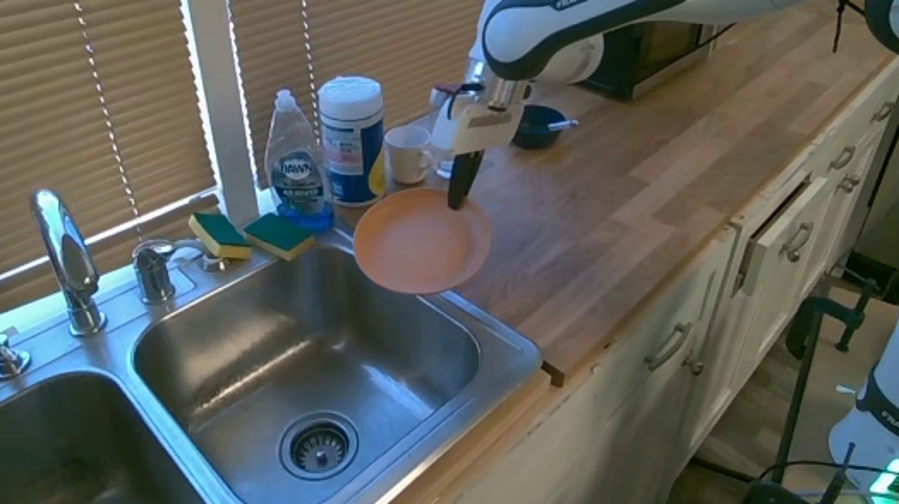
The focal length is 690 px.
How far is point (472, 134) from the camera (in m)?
0.953
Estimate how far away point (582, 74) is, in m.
0.890
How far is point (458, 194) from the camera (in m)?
1.018
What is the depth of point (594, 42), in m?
0.873
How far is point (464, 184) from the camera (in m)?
1.010
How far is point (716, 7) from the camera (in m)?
0.722
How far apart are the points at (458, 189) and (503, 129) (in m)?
0.113
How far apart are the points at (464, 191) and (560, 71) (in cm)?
25.3
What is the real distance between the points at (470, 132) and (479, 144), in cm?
4.3
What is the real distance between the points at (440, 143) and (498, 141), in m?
0.144
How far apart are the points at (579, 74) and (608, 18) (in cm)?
14.5
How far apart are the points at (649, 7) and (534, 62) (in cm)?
14.0
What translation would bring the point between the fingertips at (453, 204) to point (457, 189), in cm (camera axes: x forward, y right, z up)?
-1.9, 0.4, 2.4
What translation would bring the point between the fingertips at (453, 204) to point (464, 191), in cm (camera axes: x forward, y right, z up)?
-1.8, 1.4, 2.1
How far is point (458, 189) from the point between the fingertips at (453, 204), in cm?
3.3
